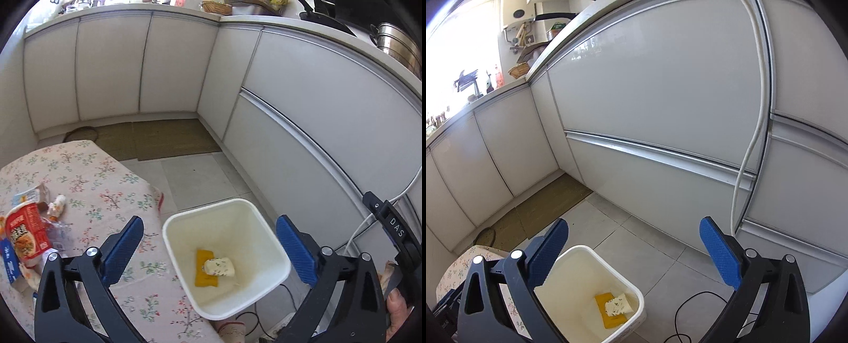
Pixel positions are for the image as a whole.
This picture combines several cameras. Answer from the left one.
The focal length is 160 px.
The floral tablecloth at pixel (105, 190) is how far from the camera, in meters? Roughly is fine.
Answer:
0.31 m
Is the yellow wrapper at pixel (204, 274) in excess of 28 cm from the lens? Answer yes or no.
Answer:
yes
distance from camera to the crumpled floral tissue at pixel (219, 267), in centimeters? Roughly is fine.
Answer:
46 cm
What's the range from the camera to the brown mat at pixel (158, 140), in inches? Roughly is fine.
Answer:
35 in
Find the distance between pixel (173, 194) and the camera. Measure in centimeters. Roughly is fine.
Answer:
67 cm
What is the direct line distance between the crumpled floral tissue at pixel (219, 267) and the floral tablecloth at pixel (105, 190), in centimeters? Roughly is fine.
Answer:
40 cm
